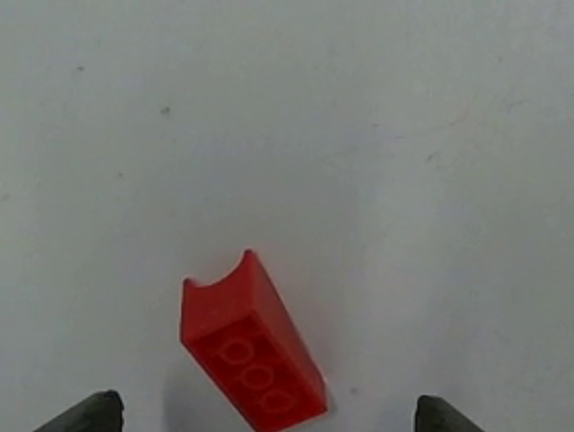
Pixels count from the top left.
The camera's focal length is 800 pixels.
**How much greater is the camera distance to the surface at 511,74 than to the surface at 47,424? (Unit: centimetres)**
2.7 centimetres

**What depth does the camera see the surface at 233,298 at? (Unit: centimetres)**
15.1 centimetres

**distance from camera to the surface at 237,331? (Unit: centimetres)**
14.8 centimetres

